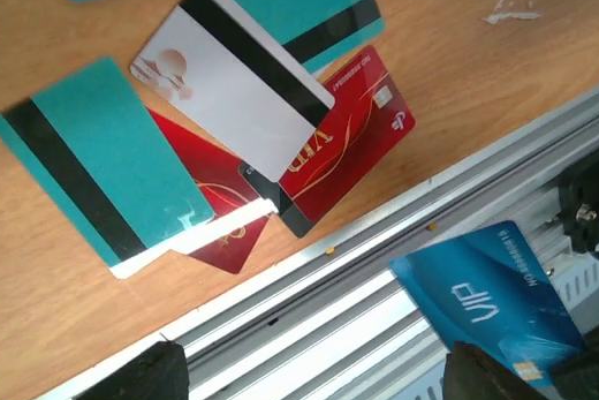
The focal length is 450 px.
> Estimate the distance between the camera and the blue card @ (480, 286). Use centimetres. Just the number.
16.8
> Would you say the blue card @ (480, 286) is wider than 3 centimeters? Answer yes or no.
Yes.
